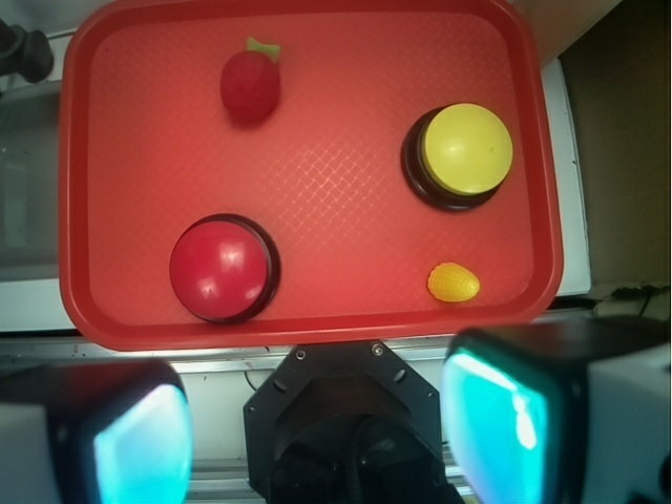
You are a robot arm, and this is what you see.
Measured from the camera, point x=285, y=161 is 0.285 meters away.
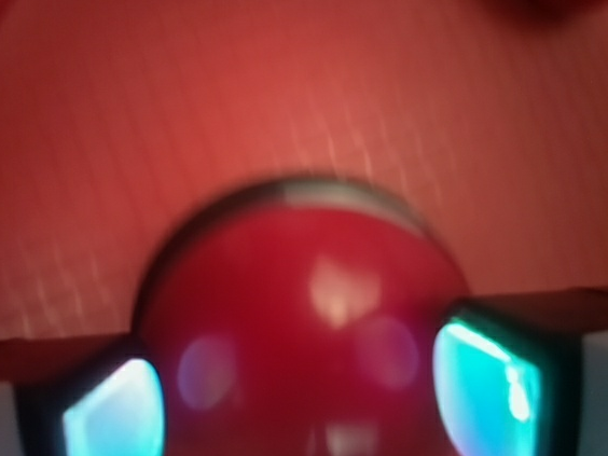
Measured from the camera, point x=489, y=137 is 0.105 meters away.
